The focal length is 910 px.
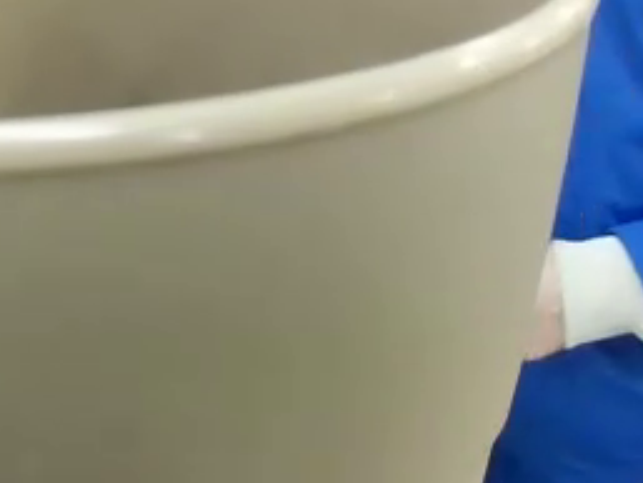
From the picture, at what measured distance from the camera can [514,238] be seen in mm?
71

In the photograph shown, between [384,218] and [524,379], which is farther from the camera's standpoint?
[524,379]

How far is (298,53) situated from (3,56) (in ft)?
0.129

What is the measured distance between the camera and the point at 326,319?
0.062 m

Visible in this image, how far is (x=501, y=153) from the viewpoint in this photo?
6.4 centimetres

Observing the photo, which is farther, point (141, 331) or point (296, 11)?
point (296, 11)

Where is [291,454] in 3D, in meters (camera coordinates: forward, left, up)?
(0.068, 0.002, -0.016)

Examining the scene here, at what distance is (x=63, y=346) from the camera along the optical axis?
0.191 feet

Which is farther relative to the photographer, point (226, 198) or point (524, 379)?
point (524, 379)

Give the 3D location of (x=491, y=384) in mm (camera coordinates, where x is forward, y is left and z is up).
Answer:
(80, -15, -13)

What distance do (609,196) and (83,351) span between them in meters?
0.631

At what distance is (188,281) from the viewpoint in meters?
0.058

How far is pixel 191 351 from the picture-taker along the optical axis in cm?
6.0

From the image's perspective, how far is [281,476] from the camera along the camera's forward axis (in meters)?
0.069

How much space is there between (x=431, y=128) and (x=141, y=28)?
7.2cm

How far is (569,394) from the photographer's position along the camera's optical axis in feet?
2.338

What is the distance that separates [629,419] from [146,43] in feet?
2.148

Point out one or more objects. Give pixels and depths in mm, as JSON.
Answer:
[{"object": "brown cup", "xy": [131, 301], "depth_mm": 57}]
